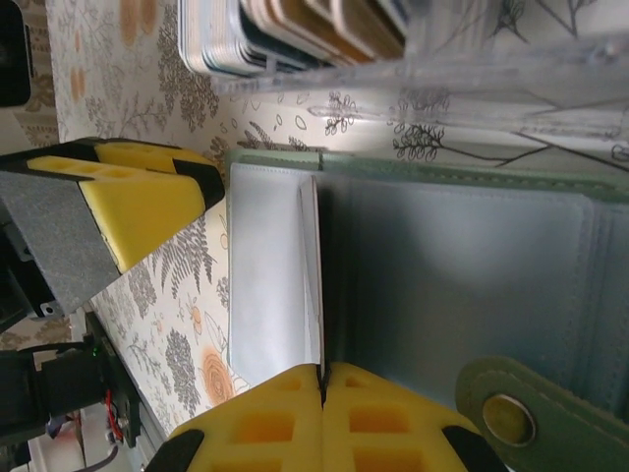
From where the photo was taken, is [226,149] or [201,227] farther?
[201,227]

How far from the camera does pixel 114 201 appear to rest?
0.435ft

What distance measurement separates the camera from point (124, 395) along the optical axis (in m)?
0.384

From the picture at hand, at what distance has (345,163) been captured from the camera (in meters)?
0.123

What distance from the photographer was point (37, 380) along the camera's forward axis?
0.391m

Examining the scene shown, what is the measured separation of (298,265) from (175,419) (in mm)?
231

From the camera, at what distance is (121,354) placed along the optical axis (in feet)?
1.370

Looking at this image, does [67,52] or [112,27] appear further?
[67,52]

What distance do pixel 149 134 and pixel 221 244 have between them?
0.377 feet

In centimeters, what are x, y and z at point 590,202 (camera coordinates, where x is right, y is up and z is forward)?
(5.2, 0.6, 7.2)

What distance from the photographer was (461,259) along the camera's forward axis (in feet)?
0.301

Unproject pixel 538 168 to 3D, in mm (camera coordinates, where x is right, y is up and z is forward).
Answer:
(47, 14, 80)

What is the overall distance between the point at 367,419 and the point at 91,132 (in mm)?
421

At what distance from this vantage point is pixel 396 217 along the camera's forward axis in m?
0.106

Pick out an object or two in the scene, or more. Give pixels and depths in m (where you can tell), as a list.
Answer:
- open green card holder [462, 276]: 0.092 m
- credit card [316, 285]

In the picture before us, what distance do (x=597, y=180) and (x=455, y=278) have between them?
0.036m

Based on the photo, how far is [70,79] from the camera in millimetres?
440

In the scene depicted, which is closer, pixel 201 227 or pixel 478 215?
pixel 478 215
